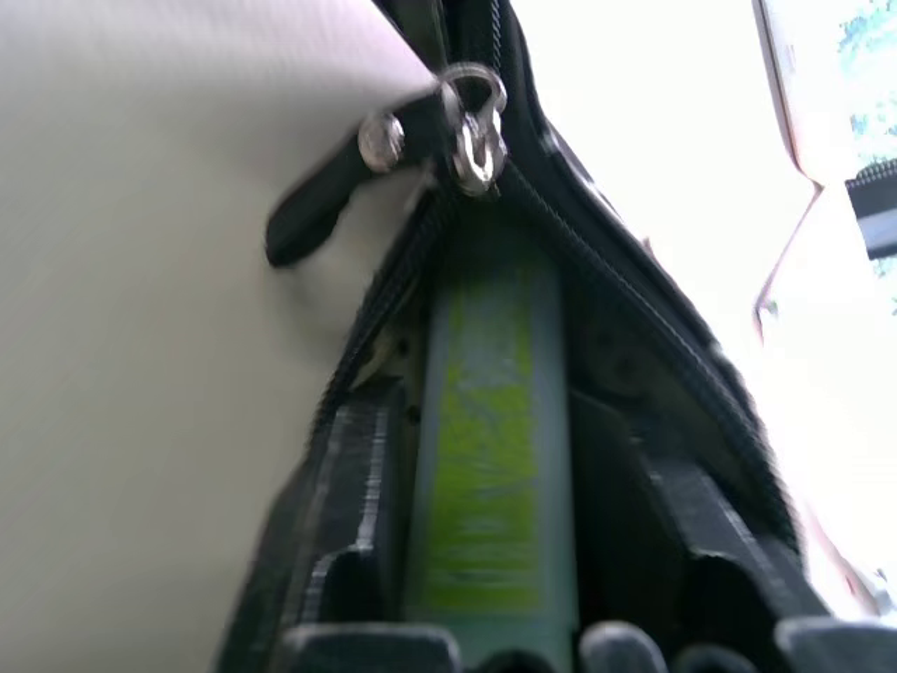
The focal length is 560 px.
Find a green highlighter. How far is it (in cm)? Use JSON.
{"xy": [491, 575], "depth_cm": 6.8}
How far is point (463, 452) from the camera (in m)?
0.077
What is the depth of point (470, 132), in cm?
8.2
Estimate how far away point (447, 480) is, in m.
0.076
